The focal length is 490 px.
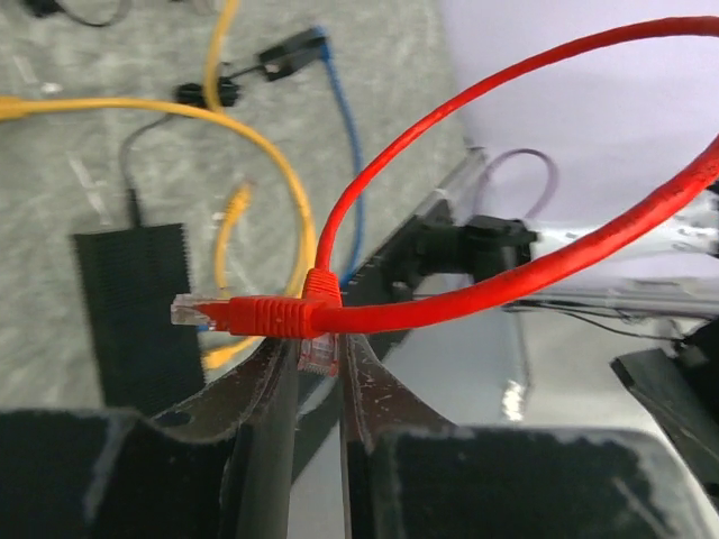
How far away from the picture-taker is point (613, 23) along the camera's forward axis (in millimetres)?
662

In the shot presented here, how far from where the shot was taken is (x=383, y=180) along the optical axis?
59.1cm

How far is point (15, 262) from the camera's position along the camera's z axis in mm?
268

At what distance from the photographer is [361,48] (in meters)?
0.550

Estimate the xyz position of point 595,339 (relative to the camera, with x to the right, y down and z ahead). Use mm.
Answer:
(546, 163, 1136)

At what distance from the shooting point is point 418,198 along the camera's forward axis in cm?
66.4

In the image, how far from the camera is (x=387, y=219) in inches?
23.54

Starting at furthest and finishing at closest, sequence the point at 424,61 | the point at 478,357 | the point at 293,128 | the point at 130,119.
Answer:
the point at 478,357 → the point at 424,61 → the point at 293,128 → the point at 130,119

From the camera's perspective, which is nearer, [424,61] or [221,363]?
[221,363]

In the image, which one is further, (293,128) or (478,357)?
(478,357)

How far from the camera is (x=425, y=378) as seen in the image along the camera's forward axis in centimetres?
67.8

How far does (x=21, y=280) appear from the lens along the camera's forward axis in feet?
0.890

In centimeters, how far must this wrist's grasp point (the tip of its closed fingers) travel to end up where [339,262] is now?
37.4

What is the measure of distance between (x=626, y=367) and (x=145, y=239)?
0.274m

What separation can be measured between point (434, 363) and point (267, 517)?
63.8 cm

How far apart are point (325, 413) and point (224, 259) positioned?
0.199 metres

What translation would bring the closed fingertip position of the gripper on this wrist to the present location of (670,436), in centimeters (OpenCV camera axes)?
(14.1, 5.1, 5.6)

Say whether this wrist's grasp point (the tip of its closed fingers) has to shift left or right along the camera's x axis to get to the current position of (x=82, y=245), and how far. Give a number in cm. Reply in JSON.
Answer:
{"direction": "left", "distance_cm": 15.6}

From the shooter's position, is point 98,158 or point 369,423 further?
point 98,158

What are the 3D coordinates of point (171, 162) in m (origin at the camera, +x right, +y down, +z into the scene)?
(-0.139, -0.079, 0.352)

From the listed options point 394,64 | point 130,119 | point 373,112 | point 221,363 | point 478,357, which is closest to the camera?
point 130,119

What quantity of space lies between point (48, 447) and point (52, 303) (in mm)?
302

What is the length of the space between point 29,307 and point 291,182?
243mm

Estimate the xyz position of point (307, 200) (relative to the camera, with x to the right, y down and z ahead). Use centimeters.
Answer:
(-5.2, -6.8, 47.8)

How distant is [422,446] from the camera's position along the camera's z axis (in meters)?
0.033

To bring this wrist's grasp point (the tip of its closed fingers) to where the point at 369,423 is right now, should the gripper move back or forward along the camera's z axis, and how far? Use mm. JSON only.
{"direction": "back", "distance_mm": 76}

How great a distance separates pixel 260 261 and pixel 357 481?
0.388m
